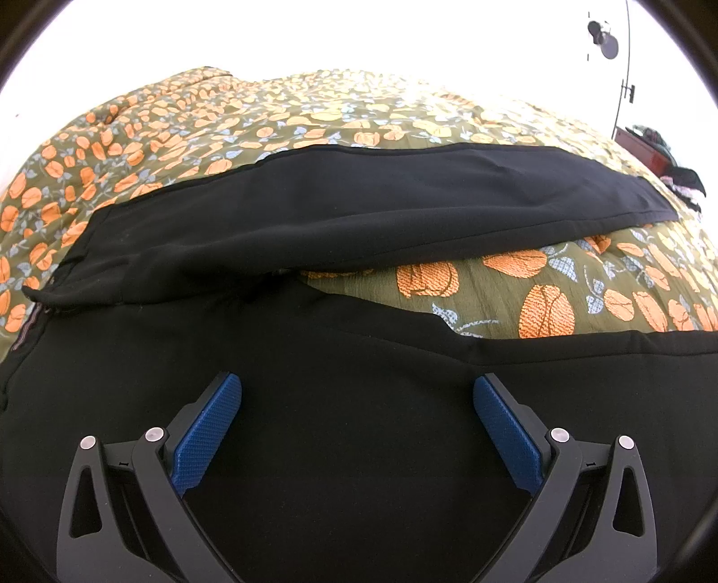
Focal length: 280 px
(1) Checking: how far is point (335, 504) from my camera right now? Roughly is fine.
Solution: 73 mm
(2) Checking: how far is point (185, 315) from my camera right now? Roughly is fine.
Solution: 123 mm
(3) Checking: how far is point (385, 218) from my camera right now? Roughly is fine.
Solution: 136 mm
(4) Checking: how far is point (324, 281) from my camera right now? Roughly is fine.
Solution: 136 mm
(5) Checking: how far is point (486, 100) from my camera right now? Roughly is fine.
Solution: 583 mm
